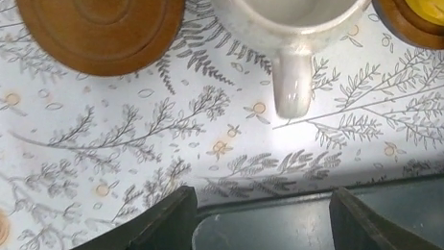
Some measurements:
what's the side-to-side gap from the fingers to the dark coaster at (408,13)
Right by 10.0 centimetres
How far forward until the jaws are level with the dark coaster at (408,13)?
15.7 centimetres
